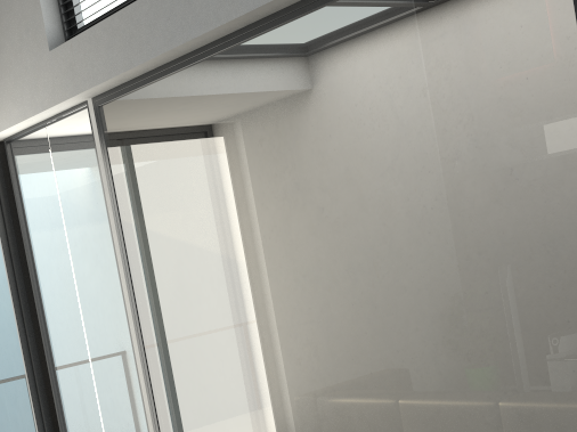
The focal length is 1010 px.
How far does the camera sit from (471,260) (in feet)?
12.7

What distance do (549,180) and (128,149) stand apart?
9.08 ft

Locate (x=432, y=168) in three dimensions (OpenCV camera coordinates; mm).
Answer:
(558, -183, 3957)

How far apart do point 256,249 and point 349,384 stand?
32.9 inches

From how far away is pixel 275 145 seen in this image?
4669 millimetres

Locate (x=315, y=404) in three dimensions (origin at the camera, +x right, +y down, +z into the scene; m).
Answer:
(0.13, 0.88, 4.67)

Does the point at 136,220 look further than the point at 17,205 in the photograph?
No

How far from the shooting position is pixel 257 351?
497cm

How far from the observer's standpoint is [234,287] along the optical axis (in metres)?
5.05

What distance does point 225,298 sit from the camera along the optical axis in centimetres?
512

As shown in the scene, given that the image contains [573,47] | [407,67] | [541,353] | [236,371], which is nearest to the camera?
[573,47]

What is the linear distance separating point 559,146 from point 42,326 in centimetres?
430

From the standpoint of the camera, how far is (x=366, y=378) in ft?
14.4

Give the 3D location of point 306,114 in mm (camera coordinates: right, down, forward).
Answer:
(77, -440, 4482)

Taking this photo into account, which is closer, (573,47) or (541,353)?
(573,47)

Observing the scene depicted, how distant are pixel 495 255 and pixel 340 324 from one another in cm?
95

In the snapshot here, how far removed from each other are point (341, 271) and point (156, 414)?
6.27ft

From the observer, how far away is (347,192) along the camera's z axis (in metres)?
4.34

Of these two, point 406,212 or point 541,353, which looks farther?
point 406,212

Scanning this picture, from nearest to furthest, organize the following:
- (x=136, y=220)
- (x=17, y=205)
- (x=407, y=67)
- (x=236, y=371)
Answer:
1. (x=407, y=67)
2. (x=236, y=371)
3. (x=136, y=220)
4. (x=17, y=205)

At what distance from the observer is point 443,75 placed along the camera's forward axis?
3867mm

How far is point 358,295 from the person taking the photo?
4363 millimetres

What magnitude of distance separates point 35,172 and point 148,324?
4.88ft
